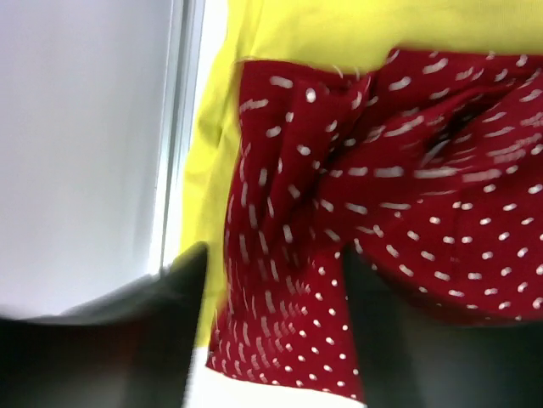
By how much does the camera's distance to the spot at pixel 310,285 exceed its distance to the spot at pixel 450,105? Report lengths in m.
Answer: 0.029 m farther.
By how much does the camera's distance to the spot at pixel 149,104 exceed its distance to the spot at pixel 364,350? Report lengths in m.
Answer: 0.176 m farther.
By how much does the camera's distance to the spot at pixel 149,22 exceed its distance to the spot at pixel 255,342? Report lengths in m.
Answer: 0.077 m farther.
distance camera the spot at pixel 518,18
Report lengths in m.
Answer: Depth: 0.148 m.
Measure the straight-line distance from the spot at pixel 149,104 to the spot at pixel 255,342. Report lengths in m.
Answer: Close to 0.215 m.
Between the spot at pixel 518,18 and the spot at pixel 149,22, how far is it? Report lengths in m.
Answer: Roughly 0.250 m in a straight line.
